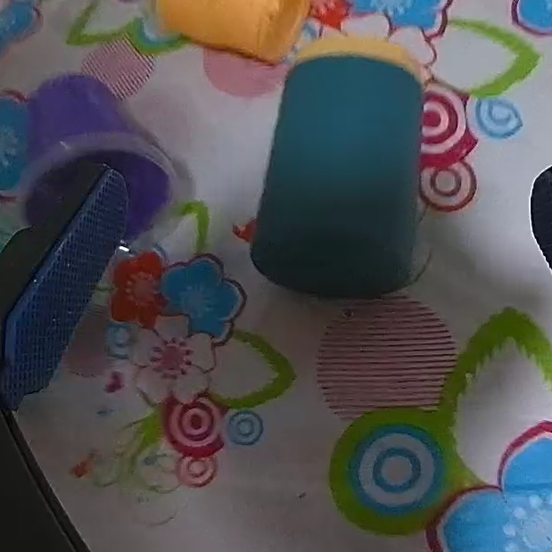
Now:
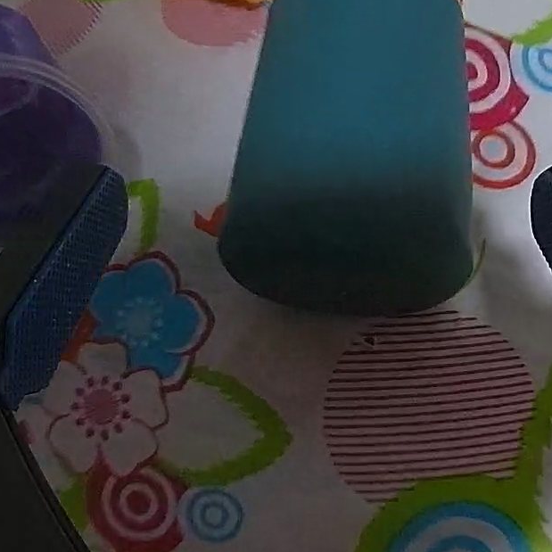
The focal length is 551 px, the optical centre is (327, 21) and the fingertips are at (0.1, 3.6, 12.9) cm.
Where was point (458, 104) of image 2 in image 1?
[407, 162]
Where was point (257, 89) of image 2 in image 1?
[277, 138]
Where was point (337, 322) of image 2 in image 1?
[327, 302]
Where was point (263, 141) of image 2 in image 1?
[281, 182]
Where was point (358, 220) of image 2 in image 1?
[333, 241]
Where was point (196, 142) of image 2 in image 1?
[234, 173]
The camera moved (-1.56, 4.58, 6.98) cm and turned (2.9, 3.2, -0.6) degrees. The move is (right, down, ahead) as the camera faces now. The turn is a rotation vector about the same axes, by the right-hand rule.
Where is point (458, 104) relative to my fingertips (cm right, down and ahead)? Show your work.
Same point in image 1: (407, 162)
Lens distortion: small
Without the rotation = (407, 162) rotated by (-2.9, -3.2, 0.6) degrees = (375, 192)
Parallax in y = 192 - 104 = 88 px
Pixels from centre = 192 - 21 = 171 px
Depth = (focal length × move down - pixels from centre × move ahead) / parallax = (551 × 4.58 - 171 × 6.98) / 88 = (2523.58 - 1193.58) / 88 = 1330 / 88 = 15.1 cm
Right of the camera = (x - centre x) × depth / focal length = (458 - 327) × 15.1 / 551 = 3.6 cm
Down from the camera = (y - centre y) × depth / focal length = (104 - 21) × 15.1 / 551 = 2.3 cm
From the fingertips = (right, down, depth) - fingertips = (3.6, 2.3, 15.1) - (0.1, 3.6, 12.9) = (3.5, -1.3, 2.2) cm
Between the fingers? no
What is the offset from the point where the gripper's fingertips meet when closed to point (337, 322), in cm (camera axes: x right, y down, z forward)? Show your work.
Same point in image 1: (327, 302)
Lens distortion: large, but it mostly cancels out here
Without the rotation = (327, 302) rotated by (-2.9, -3.2, 0.6) degrees = (293, 338)
Parallax in x = 293 - 337 = -44 px
Pixels from centre = 293 - 327 = -34 px
Depth = (focal length × move right - pixels from centre × move ahead) / parallax = (551 × (-1.56) - (-34) × 6.98) / (-44) = (-859.56 - (-237.32)) / (-44) = -622.24 / (-44) = 14.1 cm
Right of the camera ≈ 0.3 cm
Down from the camera ≈ 8.6 cm
From the fingertips = (right, down, depth) - fingertips = (0.3, 8.6, 14.1) - (0.1, 3.6, 12.9) = (0.2, 5.0, 1.2) cm
Between the fingers? no
